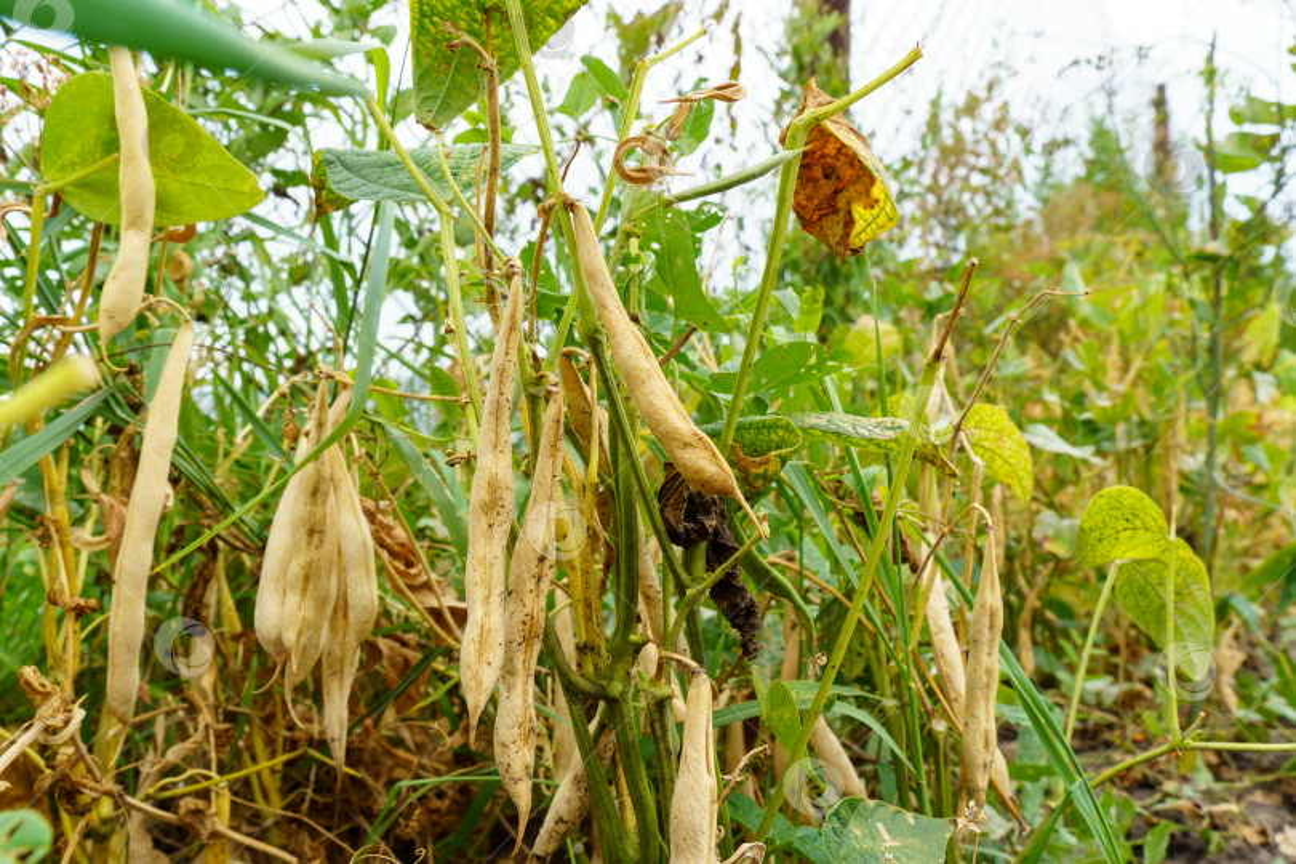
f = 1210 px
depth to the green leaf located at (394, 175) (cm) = 34
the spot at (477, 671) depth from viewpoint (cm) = 30
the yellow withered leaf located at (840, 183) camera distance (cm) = 34
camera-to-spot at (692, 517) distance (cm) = 34
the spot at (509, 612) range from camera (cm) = 31
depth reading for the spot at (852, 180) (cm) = 34
